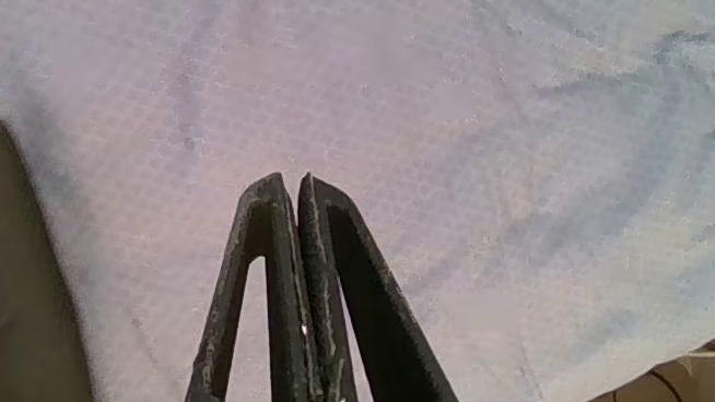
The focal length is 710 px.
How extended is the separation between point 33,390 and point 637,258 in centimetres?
37.3

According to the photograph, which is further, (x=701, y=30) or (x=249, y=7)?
(x=701, y=30)

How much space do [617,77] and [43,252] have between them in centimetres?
34.0

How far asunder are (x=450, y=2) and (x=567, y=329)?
224mm

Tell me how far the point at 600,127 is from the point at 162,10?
270 millimetres

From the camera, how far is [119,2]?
0.309 m

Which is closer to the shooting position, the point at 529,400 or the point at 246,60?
the point at 246,60

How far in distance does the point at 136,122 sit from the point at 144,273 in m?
0.078

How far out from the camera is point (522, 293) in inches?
17.77

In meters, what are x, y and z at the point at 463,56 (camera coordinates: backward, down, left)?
(-0.392, -0.077, -0.053)

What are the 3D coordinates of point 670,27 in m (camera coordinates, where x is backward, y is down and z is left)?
(-0.455, -0.102, -0.181)

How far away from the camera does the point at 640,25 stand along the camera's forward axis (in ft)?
1.457

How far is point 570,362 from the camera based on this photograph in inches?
19.03

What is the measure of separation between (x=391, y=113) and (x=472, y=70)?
0.171 feet

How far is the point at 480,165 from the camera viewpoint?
41.6 centimetres

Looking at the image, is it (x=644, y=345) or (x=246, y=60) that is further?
(x=644, y=345)

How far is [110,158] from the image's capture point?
1.068ft

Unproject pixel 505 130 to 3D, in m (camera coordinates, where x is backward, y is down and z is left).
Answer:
(-0.419, -0.040, -0.080)

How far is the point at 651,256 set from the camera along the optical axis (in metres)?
0.488

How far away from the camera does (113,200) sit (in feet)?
1.086

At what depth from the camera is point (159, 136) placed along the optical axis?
13.09 inches
